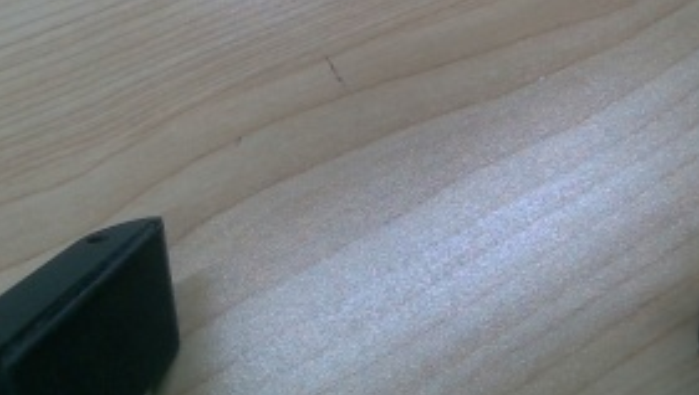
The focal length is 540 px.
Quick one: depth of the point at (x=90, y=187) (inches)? 4.7
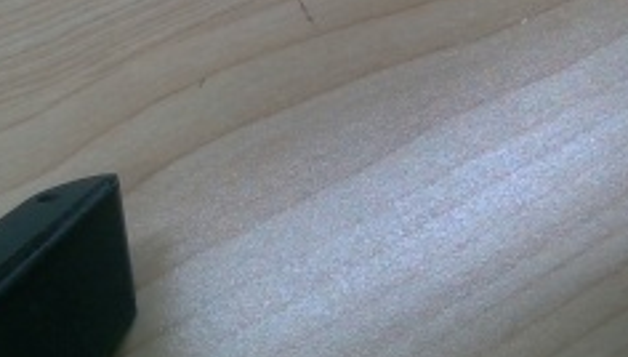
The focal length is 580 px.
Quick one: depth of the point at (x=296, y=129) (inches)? 4.6
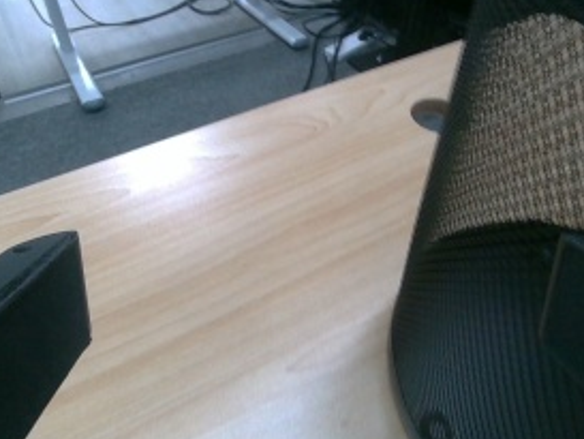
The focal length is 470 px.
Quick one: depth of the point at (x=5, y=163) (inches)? 49.1
